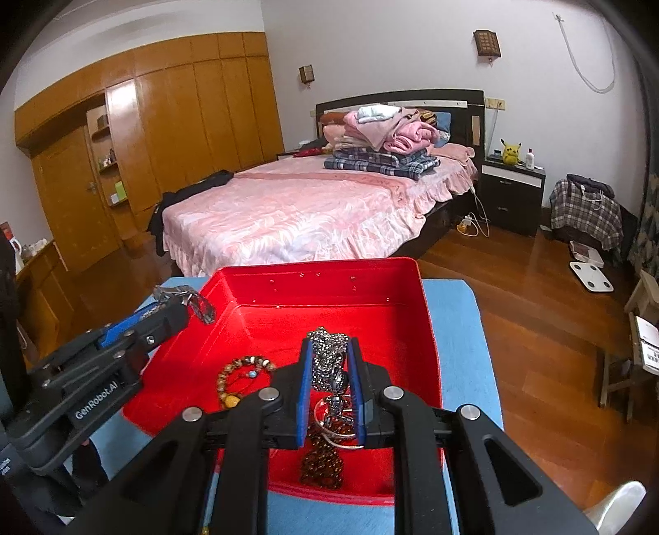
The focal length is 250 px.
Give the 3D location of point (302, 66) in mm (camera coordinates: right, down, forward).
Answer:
(-333, -2640, 2265)

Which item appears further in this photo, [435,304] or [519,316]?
[519,316]

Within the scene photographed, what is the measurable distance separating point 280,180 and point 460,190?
1.140m

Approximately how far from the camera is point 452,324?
271 millimetres

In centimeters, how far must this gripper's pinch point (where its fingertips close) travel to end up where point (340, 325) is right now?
16.8

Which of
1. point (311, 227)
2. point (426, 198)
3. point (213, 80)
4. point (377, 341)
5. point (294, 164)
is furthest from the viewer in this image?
point (213, 80)

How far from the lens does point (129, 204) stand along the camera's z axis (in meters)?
2.159

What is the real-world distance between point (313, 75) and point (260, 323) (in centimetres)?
323.4

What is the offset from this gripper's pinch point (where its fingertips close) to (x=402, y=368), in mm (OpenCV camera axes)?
(71, 50, 104)

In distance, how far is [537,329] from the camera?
77.7 centimetres

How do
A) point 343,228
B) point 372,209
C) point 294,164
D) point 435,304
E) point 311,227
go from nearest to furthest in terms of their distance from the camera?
1. point 435,304
2. point 311,227
3. point 343,228
4. point 372,209
5. point 294,164

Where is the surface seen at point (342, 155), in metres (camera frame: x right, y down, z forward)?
(0.073, -0.712, 1.313)

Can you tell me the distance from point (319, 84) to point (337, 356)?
10.752 feet

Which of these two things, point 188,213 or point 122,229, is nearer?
point 188,213

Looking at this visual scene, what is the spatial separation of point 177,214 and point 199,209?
0.519 feet

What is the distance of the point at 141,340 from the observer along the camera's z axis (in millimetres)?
105

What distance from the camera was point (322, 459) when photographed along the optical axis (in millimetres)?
163

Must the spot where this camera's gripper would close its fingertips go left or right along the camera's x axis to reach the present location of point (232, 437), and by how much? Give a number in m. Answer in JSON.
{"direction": "left", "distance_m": 0.026}

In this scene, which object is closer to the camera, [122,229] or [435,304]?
[435,304]

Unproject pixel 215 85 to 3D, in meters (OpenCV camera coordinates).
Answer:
(-1.459, -2.493, 2.259)

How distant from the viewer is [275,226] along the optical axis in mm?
728

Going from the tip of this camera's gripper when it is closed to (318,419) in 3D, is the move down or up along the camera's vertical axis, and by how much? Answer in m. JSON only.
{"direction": "down", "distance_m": 0.077}

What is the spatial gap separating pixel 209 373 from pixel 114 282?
8.236ft

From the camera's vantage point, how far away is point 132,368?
0.265ft

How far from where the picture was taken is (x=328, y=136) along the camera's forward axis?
1.604 meters

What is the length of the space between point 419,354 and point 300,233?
58.5 centimetres

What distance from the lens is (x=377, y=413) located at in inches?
2.68
